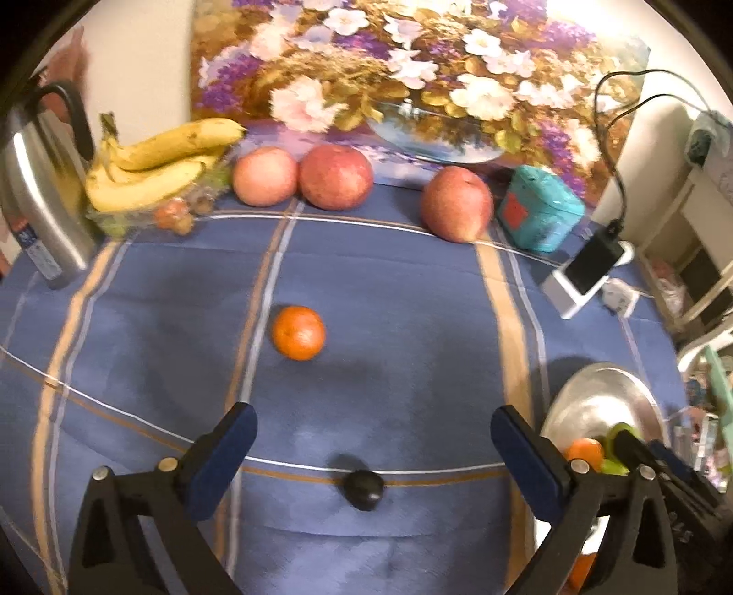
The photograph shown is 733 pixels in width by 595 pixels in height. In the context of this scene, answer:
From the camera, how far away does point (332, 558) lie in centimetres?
12.6

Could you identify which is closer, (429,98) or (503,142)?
(429,98)

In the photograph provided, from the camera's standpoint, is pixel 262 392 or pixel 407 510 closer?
pixel 407 510

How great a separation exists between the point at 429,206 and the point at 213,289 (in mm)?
214

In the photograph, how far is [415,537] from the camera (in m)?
0.14

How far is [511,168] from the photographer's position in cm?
28.9

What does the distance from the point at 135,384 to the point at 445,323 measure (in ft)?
0.84

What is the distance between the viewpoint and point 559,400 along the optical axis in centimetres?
16.7

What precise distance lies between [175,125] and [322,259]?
347 mm

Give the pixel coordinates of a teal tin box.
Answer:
(541, 211)

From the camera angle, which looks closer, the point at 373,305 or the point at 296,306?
the point at 296,306

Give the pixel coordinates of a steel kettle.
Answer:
[41, 192]

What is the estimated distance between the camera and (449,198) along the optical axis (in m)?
0.24

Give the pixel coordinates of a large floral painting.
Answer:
[403,69]

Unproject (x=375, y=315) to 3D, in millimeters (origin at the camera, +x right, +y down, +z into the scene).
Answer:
(3, -5, 217)

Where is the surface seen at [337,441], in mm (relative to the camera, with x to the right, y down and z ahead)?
(-21, 77, 168)

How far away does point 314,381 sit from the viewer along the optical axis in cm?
18.6

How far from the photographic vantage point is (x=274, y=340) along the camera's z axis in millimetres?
181

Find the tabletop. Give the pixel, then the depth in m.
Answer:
(390, 293), 0.230 m

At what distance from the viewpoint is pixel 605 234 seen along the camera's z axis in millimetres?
190

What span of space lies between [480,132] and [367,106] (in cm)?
13.5
